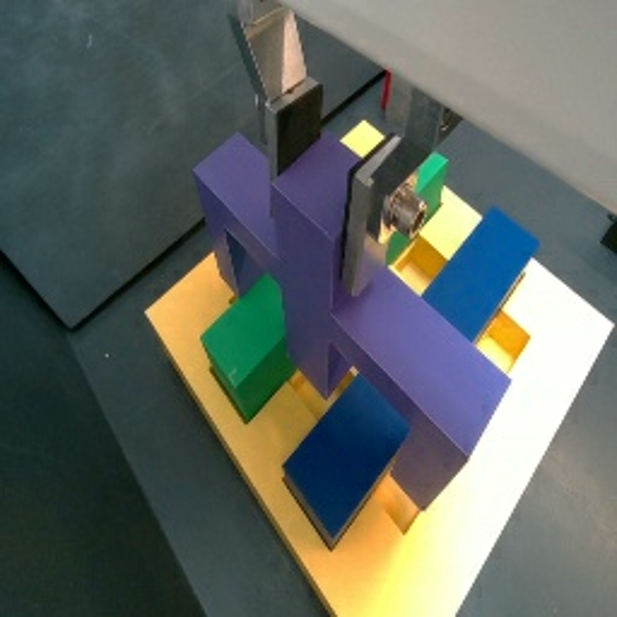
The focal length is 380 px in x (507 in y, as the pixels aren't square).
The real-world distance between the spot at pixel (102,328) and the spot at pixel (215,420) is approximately 154 millimeters.
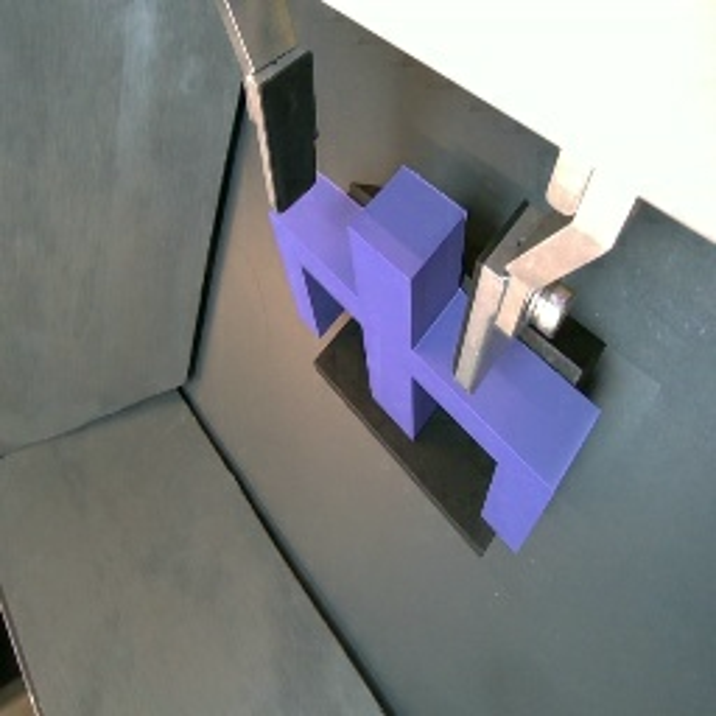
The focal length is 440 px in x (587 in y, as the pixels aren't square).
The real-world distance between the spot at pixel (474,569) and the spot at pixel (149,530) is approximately 277 millimeters.
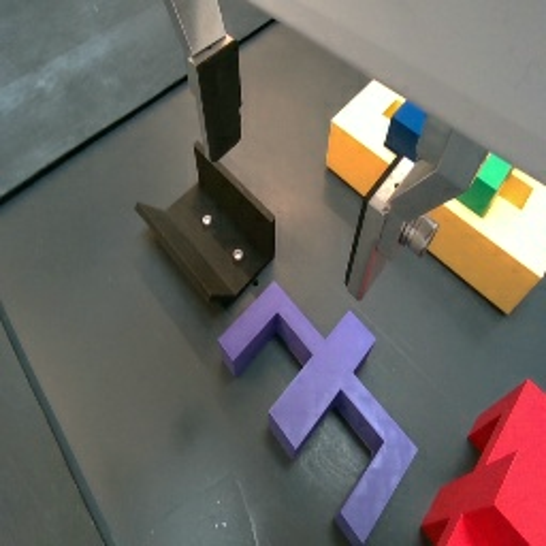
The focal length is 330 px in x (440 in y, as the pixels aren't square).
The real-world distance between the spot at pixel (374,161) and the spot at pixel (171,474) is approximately 301 millimeters.
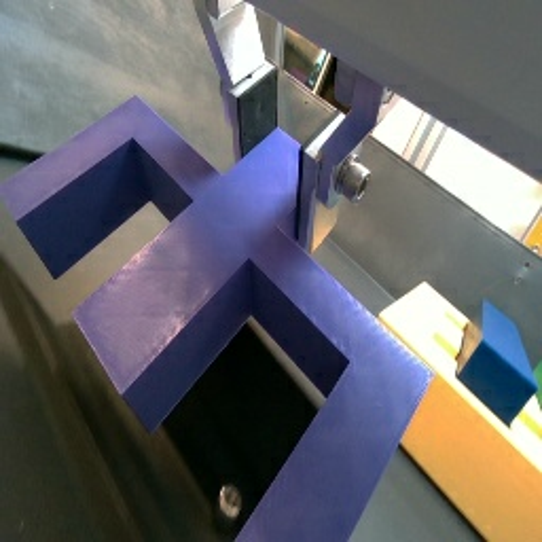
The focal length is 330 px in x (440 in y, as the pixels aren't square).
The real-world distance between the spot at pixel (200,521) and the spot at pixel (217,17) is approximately 140 millimeters.
